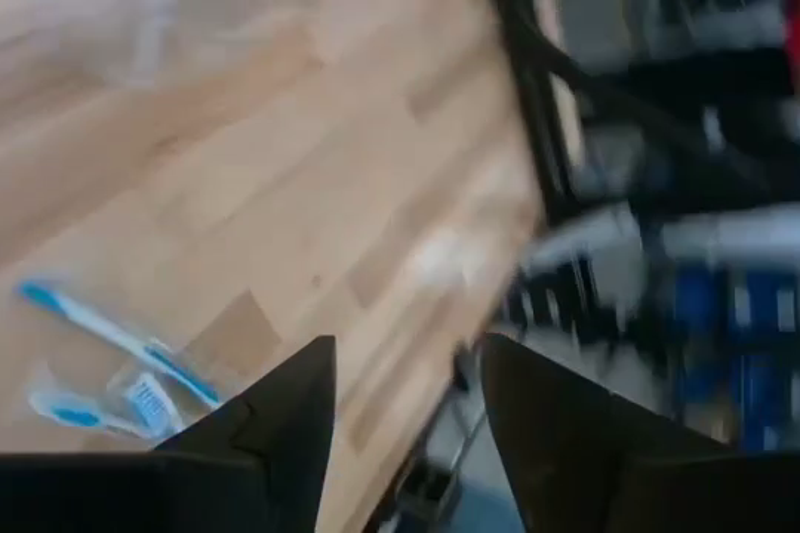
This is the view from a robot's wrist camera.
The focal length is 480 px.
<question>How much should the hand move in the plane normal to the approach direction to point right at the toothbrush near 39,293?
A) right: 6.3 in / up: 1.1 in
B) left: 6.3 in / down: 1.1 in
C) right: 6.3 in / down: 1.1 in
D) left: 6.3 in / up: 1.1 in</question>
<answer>B)</answer>
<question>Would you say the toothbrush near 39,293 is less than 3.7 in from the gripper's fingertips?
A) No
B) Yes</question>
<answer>A)</answer>
